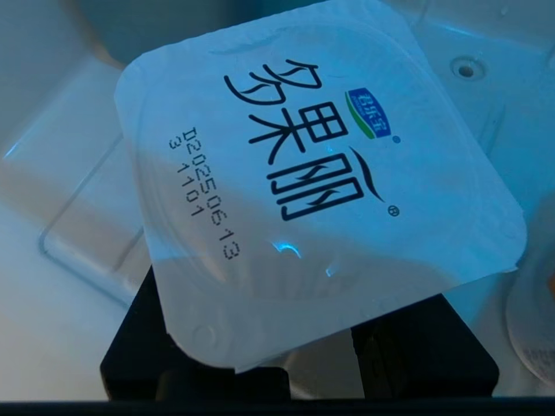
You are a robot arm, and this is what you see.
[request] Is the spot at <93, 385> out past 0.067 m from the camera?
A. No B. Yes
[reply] B
